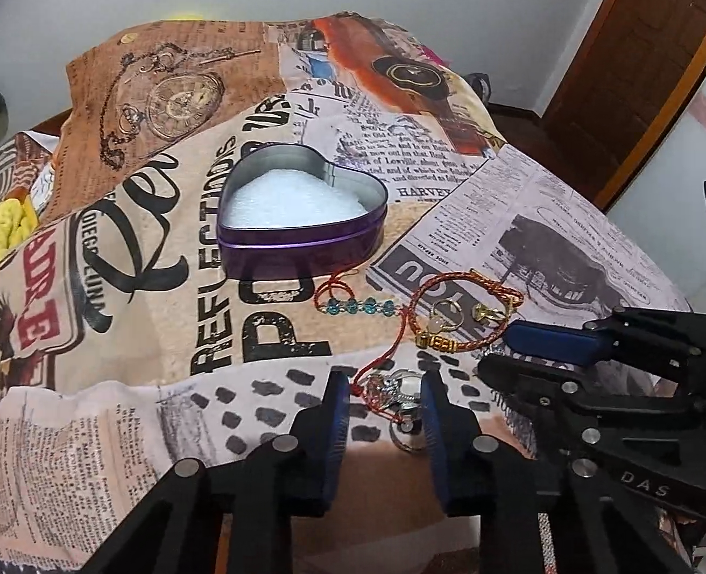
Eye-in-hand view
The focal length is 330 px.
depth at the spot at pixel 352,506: 3.9 in.
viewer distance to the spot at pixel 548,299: 7.5 in.
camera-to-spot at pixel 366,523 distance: 3.7 in.
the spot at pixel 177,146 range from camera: 10.6 in.
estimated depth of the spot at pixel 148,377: 5.4 in.
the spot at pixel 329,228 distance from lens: 6.4 in.
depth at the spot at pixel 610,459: 2.8 in.
